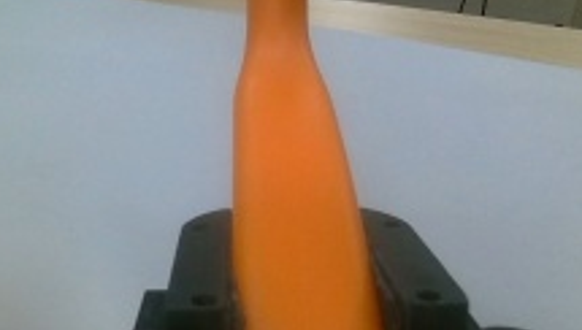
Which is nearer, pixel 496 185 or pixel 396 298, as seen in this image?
pixel 396 298

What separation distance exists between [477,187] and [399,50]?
137 mm

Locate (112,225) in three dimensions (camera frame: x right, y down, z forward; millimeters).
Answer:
(-76, 26, 244)

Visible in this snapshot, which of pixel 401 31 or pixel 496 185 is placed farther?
pixel 401 31

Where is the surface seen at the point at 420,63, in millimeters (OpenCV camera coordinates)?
(73, -57, 350)

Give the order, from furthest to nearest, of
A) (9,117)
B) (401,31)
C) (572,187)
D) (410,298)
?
(401,31)
(9,117)
(572,187)
(410,298)

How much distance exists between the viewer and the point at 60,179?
27.3 centimetres

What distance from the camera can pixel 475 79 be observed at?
1.084 feet

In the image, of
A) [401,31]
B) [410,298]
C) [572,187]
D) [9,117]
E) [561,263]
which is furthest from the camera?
[401,31]

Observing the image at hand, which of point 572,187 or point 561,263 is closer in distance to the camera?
point 561,263

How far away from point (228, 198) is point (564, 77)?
7.66 inches

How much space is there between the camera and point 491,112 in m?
0.304

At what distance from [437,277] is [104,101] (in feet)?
0.949

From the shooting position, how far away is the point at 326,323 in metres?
0.080

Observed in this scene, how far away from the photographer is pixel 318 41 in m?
0.384

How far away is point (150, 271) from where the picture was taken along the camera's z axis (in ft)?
0.722

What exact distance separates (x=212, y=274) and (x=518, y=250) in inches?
6.65

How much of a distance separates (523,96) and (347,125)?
0.092 metres

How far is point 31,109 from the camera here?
335mm

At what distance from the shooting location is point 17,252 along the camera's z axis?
232mm

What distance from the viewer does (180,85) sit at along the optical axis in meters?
0.345

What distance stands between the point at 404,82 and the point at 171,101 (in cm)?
12.9

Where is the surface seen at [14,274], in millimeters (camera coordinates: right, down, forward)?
(-110, 43, 221)
